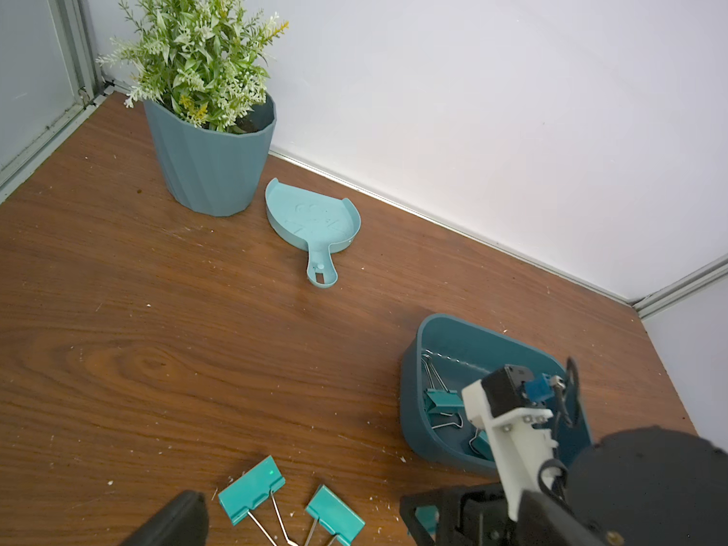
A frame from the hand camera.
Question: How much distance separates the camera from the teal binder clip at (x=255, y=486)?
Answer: about 280 millimeters

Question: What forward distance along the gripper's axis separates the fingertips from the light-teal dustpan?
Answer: about 423 millimeters

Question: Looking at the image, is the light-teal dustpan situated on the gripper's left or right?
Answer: left

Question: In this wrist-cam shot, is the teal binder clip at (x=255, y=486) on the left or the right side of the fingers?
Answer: left

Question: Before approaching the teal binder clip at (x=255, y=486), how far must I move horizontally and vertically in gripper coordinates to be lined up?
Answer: left: 87 millimeters, down: 167 millimeters

